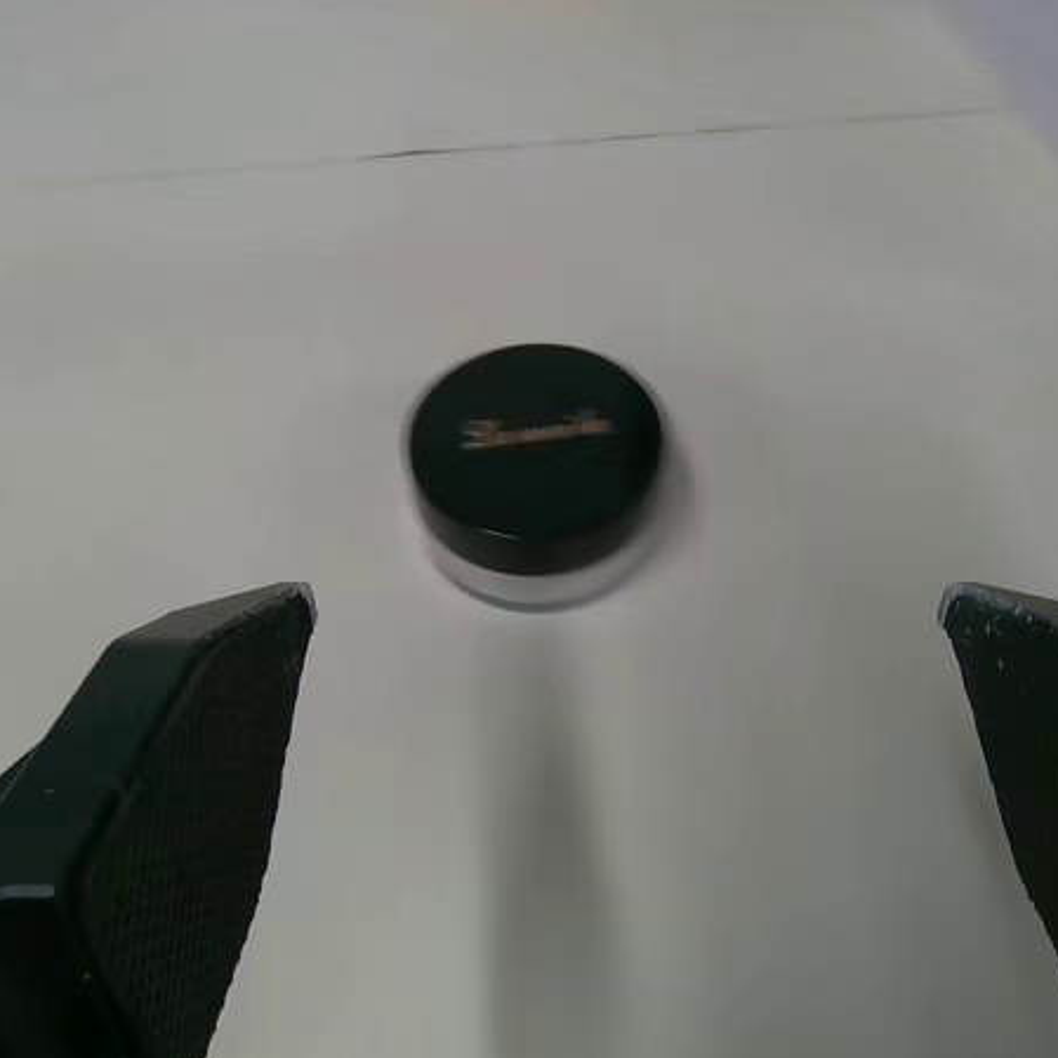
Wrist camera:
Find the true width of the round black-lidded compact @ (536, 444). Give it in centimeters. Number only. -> 4.9
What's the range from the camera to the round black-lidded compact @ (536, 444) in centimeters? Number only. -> 18.6
